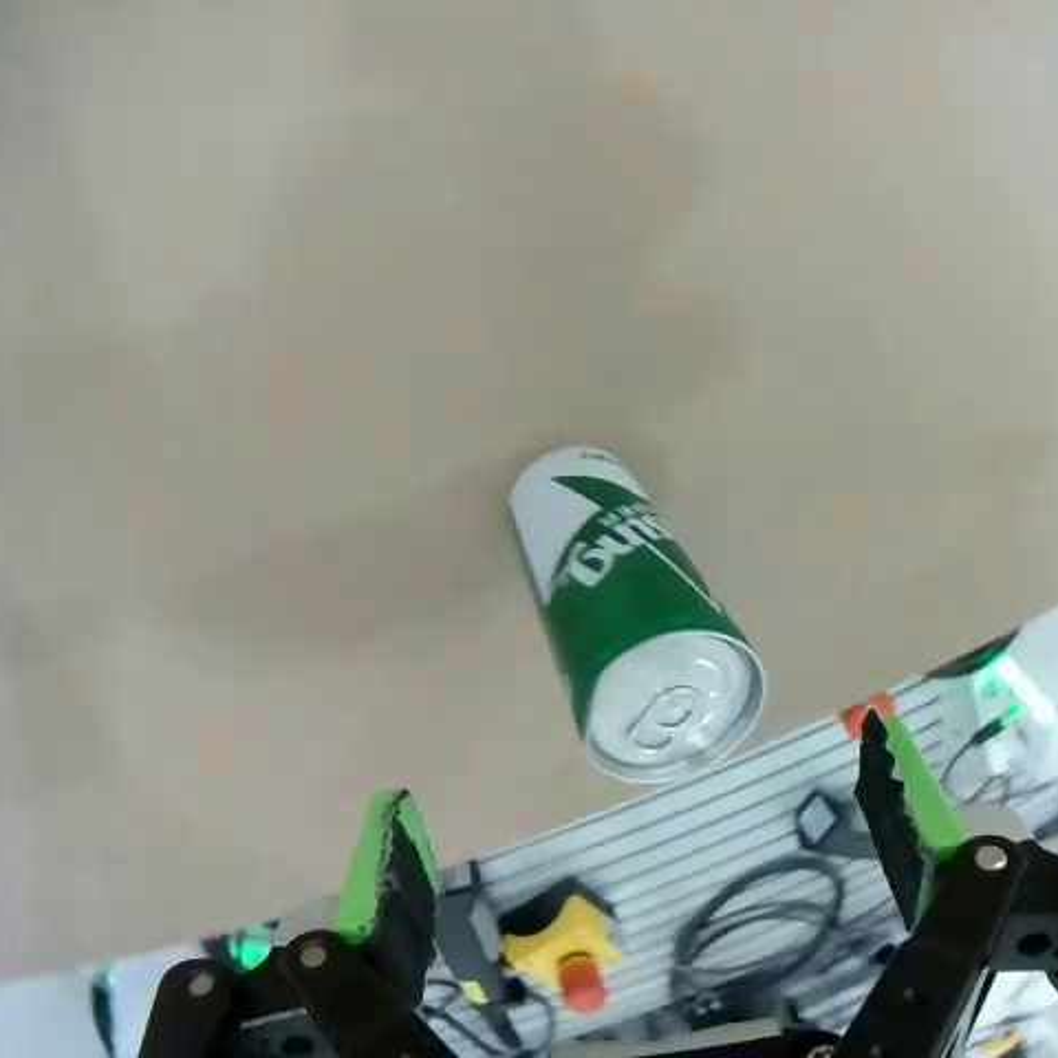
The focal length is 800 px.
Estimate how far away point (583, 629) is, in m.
0.212
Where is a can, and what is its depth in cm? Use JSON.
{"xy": [666, 684], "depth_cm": 20.0}
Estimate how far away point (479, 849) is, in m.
0.403
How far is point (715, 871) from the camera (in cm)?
68.4
